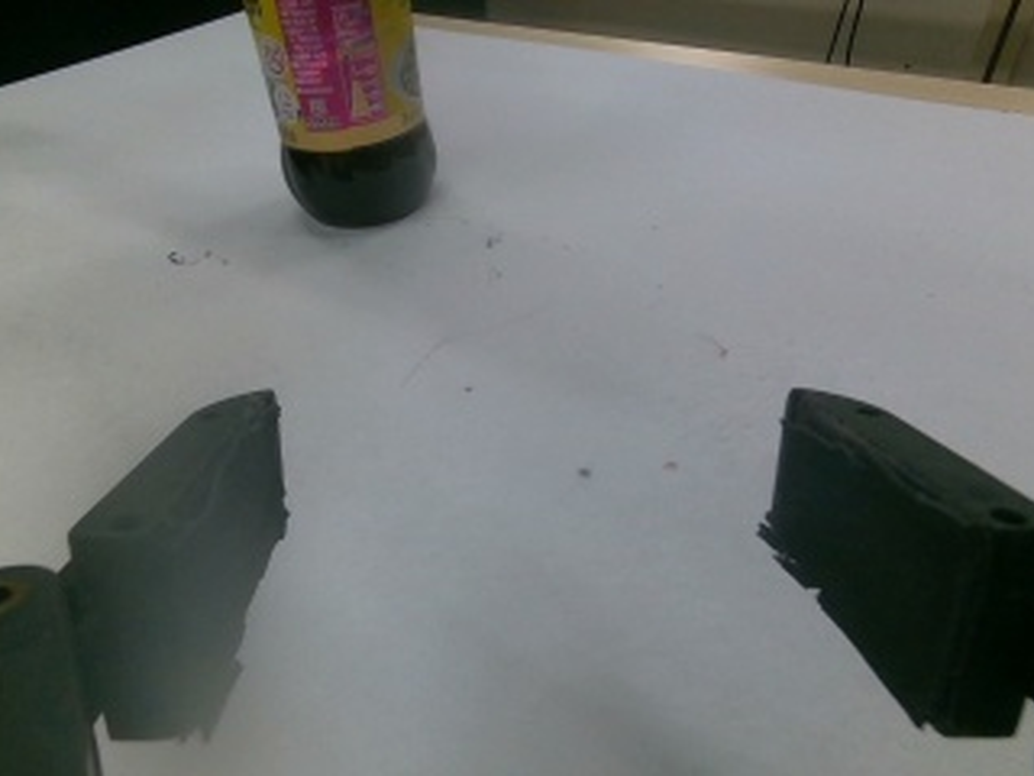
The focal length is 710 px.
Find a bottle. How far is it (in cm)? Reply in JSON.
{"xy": [334, 43], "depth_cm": 24.3}
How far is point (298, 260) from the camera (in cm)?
27.8
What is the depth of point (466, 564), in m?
0.161
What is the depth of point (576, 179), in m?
0.311
